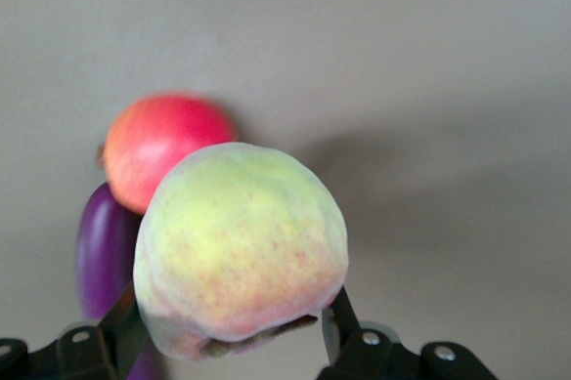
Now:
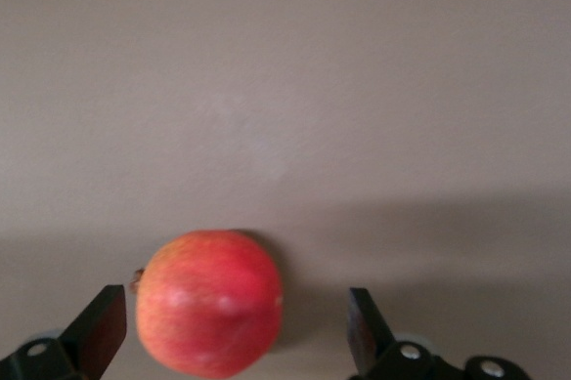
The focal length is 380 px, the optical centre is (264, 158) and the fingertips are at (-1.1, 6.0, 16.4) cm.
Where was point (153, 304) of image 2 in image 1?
[120, 161]
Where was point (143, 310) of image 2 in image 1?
[112, 168]
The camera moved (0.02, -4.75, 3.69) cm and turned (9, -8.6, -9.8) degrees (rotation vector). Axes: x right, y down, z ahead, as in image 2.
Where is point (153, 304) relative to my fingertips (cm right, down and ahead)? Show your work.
Same point in image 1: (120, 161)
Lens distortion: small
Without the rotation = (120, 161) rotated by (-9, 8.6, 9.8) degrees = (178, 201)
Disparity in y = 201 - 304 = -103 px
Pixels from centre = 201 - 158 = 43 px
Depth = (focal length · move down - pixels from centre · move ahead) / disparity = (380 · (-4.75) - 43 · 3.69) / (-103) = (-1805 - 158.67) / (-103) = -1963.67 / (-103) = 19.1 cm
Right of the camera = (x - centre x) · depth / focal length = (153 - 264) · 19.1 / 380 = -5.6 cm
Down from the camera = (y - centre y) · depth / focal length = (304 - 158) · 19.1 / 380 = 7.3 cm
Offset = (right, down, depth) - fingertips = (-5.6, 7.3, 19.1) - (-1.1, 6.0, 16.4) = (-4.5, 1.3, 2.7) cm
If I closed now, would that point be between the fingertips? no
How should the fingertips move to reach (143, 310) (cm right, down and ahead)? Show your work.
Same point in image 1: (112, 168)
Lens distortion: small
Without the rotation = (112, 168) rotated by (-9, 8.6, 9.8) degrees = (169, 206)
Disparity in y = 206 - 310 = -104 px
Pixels from centre = 206 - 158 = 48 px
Depth = (focal length · move down - pixels from centre · move ahead) / disparity = (380 · (-4.75) - 48 · 3.69) / (-104) = (-1805 - 177.12) / (-104) = -1982.12 / (-104) = 19.1 cm
Right of the camera = (x - centre x) · depth / focal length = (143 - 264) · 19.1 / 380 = -6.1 cm
Down from the camera = (y - centre y) · depth / focal length = (310 - 158) · 19.1 / 380 = 7.6 cm
Offset = (right, down, depth) - fingertips = (-6.1, 7.6, 19.1) - (-1.1, 6.0, 16.4) = (-5.0, 1.6, 2.7) cm
If I closed now, would that point be between the fingertips? no
